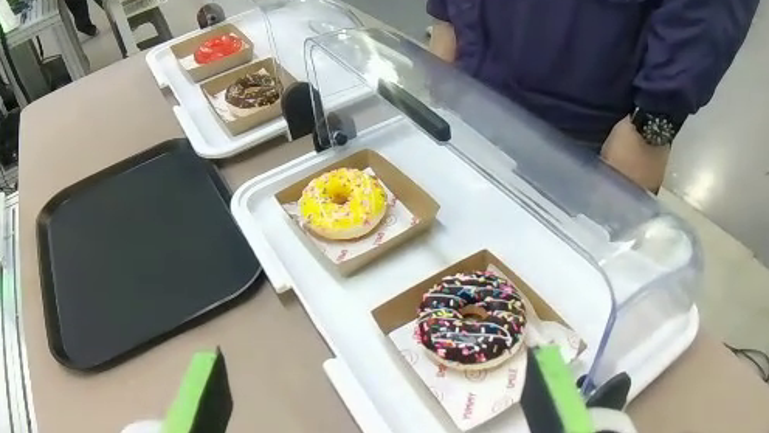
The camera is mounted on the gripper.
Operator: Is the width of the sprinkled chocolate donut at column 472, row 315 above 6 centimetres? Reply YES or NO.
Robot: YES.
Operator: Determine the physical width of the yellow sprinkled donut at column 344, row 202. I need it in centimetres.
Robot: That'd be about 9.2 centimetres.
